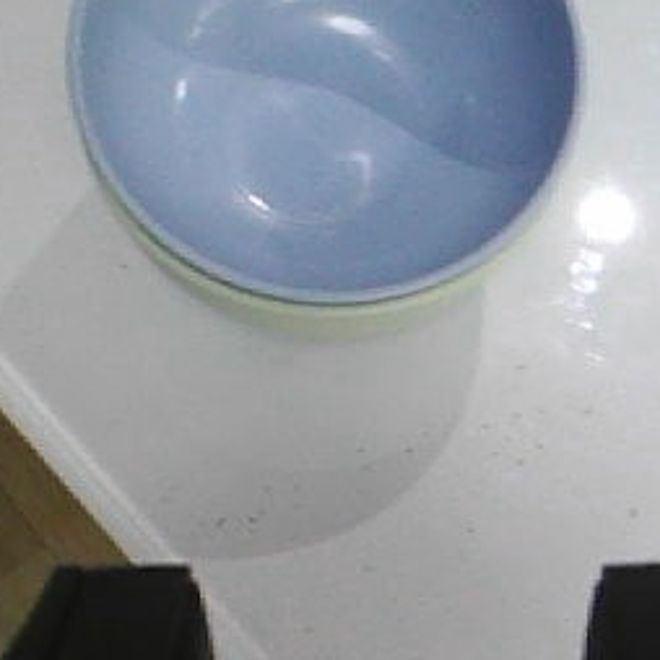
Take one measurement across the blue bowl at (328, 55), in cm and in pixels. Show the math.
True size ≈ 13.2 cm
Edges: (71, 68), (575, 68)
Size in pixels = 575 - 71 = 504 px
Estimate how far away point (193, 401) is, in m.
0.366
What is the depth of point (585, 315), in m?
0.386
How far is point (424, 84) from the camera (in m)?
0.383
